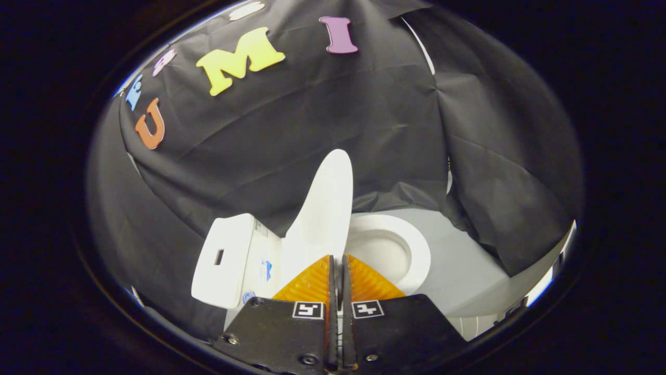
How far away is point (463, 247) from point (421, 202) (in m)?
0.472

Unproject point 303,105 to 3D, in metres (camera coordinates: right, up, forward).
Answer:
(-0.164, 0.457, 0.685)

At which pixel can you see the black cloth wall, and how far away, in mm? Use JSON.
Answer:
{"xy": [322, 119], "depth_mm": 761}

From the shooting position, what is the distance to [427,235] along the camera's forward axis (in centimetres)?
88.5

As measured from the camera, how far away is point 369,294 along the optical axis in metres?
0.080

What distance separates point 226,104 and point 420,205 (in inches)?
53.51

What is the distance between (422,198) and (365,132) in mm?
632

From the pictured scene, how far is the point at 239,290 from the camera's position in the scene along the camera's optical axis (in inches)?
10.70

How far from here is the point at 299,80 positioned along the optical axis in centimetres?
58.5

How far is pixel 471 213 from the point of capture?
674 mm

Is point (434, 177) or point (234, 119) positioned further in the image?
point (434, 177)

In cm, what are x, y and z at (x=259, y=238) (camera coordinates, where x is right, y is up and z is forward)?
(-24.8, -17.5, 46.9)

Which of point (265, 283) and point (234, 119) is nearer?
point (265, 283)

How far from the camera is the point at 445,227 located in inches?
35.11

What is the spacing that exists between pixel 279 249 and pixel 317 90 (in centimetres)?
78.5

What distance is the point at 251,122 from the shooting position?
0.681m

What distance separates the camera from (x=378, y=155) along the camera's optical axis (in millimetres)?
946

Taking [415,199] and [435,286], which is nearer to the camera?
[435,286]
